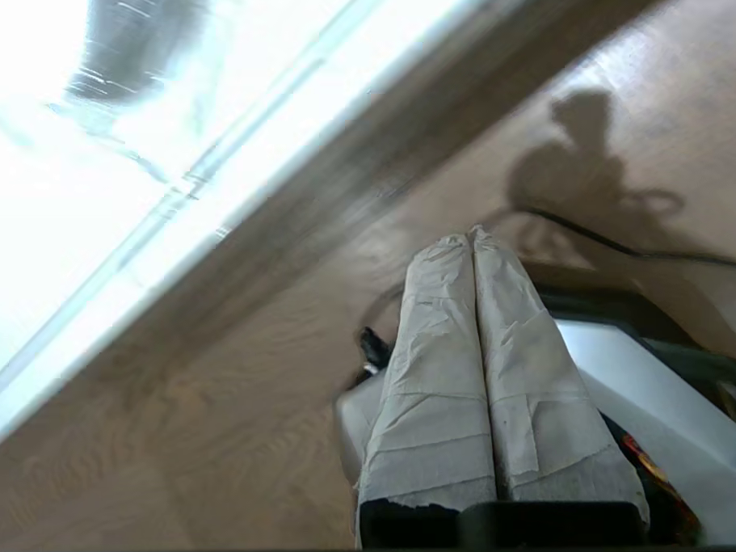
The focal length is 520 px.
Of pixel <279, 529> and pixel <617, 284>, which has the smaller depth?
pixel <617, 284>
In three-dimensional space, how far apart are pixel <671, 439> and pixel <327, 527>? Use cm.
70.7
Compute the depth of pixel <695, 192> in camera coordinates. Use cm.
62.8
Camera-to-pixel <671, 439> range? Use cm.
52.8
Pixel <518, 132> and pixel <327, 527>: which is further from the camera?
pixel <327, 527>
How far into the scene is pixel <154, 495>, counting from the camera? Use cm.
116.6
